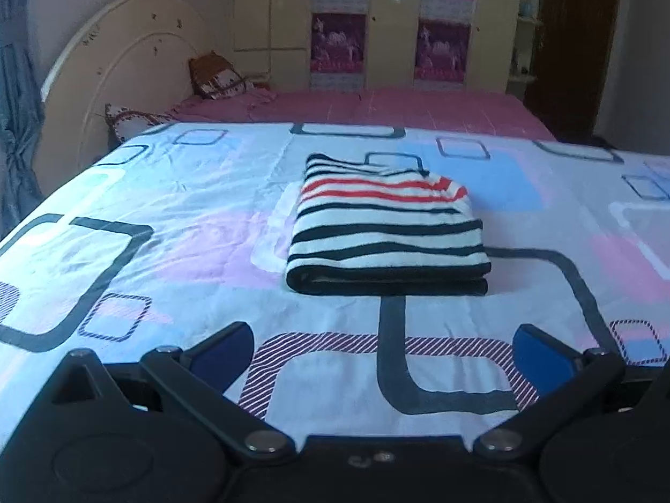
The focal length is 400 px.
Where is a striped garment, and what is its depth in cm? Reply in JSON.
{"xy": [387, 232], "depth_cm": 43.7}
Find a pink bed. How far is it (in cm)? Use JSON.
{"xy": [395, 109], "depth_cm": 186.7}
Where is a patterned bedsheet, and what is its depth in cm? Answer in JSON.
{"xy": [180, 216], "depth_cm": 49.6}
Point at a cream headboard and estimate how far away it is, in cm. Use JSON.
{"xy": [121, 45], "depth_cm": 113.4}
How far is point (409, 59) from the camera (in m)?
2.67
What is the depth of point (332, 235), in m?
0.43
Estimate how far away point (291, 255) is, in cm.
41.6
